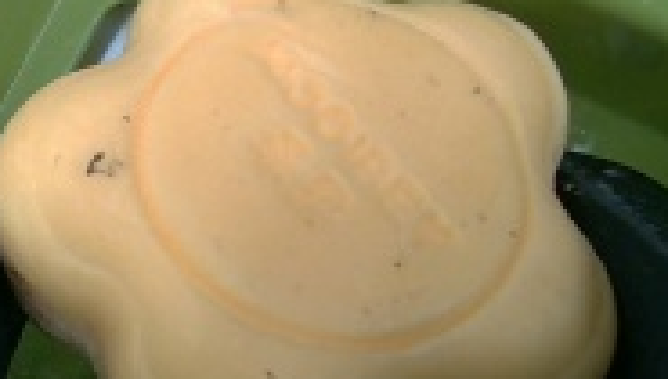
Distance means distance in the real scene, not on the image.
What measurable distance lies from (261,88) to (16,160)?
0.072ft

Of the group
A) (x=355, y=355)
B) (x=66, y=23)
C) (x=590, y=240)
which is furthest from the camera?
(x=66, y=23)

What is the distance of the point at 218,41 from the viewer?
2.51 inches

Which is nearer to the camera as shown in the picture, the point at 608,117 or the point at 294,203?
the point at 294,203

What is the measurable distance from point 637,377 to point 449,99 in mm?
31

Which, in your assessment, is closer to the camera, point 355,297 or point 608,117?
point 355,297

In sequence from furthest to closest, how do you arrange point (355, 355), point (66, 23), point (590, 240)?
point (66, 23)
point (590, 240)
point (355, 355)

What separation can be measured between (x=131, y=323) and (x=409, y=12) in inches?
1.44

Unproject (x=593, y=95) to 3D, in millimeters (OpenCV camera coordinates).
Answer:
(32, -12, 107)

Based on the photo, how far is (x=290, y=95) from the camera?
6.3 centimetres

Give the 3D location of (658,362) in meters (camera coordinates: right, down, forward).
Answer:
(0.027, 0.015, 0.073)

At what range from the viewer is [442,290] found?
2.46 inches

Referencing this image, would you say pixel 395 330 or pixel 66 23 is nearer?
pixel 395 330

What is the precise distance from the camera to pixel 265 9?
0.218 feet

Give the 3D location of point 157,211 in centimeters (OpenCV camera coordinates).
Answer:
(-1.3, 0.2, 5.8)

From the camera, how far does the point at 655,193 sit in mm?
86

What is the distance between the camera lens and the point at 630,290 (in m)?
0.077

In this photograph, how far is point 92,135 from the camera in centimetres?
6.2

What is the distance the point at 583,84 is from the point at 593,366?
0.045 meters

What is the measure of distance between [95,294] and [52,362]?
40 millimetres

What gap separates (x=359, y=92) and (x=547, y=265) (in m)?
0.021

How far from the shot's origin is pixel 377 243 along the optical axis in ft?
0.202

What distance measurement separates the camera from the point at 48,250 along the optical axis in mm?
61
